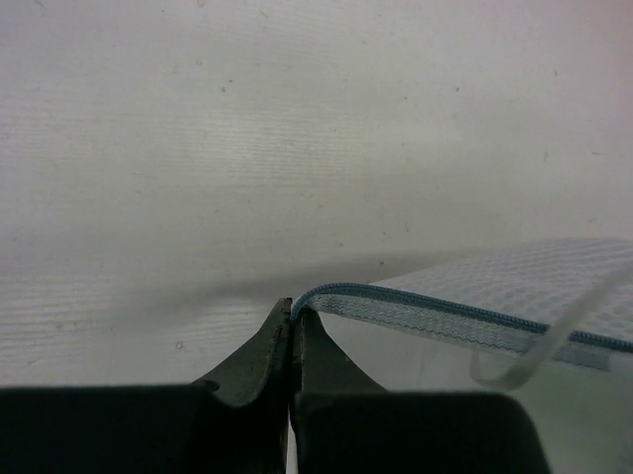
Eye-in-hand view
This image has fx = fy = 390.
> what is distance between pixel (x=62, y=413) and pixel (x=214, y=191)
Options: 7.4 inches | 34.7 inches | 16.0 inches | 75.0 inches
7.4 inches
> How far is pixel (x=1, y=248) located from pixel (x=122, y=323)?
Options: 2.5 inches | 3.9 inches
2.5 inches
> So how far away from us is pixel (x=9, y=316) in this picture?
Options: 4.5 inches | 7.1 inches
7.1 inches
